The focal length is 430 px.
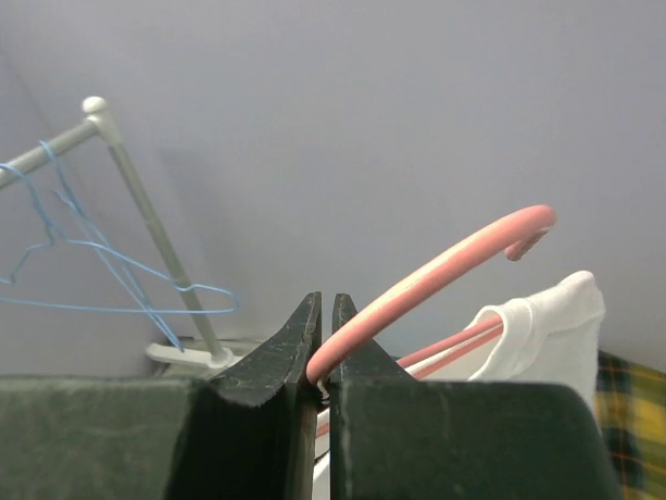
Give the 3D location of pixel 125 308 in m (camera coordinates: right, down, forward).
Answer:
(-0.430, 0.121, 0.890)

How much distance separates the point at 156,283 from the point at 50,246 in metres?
0.234

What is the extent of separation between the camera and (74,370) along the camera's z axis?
0.773m

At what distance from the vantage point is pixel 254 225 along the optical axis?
76.1 centimetres

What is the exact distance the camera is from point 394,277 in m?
0.741

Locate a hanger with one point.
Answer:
(443, 269)

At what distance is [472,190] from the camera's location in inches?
23.78

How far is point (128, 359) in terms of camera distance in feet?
2.959

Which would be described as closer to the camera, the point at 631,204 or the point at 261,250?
the point at 631,204

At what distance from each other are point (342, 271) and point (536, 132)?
38.5 centimetres

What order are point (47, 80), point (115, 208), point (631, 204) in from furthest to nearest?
point (115, 208) > point (47, 80) > point (631, 204)

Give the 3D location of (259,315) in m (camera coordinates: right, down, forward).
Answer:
(-0.157, 0.140, 0.913)

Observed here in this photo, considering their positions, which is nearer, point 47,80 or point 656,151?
point 656,151

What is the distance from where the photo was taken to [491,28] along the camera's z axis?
47.5 cm

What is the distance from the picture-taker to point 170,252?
28.55 inches

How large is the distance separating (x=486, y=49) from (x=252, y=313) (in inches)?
26.10

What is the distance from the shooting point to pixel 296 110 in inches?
23.80

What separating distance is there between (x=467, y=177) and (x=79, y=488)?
0.613m
